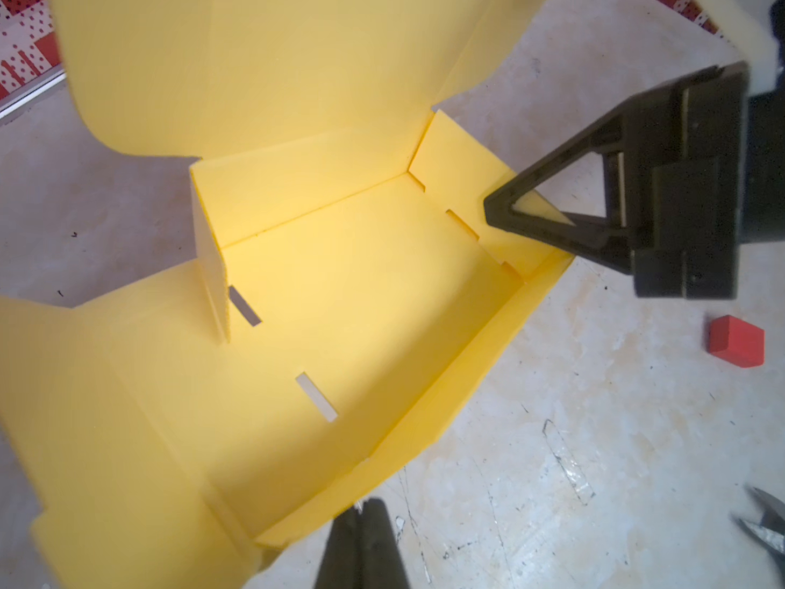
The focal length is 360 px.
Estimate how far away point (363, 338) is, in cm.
17.2
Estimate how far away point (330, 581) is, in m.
0.068
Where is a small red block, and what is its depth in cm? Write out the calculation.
Location: (734, 338)
Endpoints: (729, 361), (746, 322)
Size in pixels = √((746 - 729)² + (361 - 322)²) = 43 px
True size ≈ 3.4 cm
Depth = focal length · true size / size in pixels = 360 · 3.4 / 43 = 28.5 cm
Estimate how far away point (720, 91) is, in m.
0.106
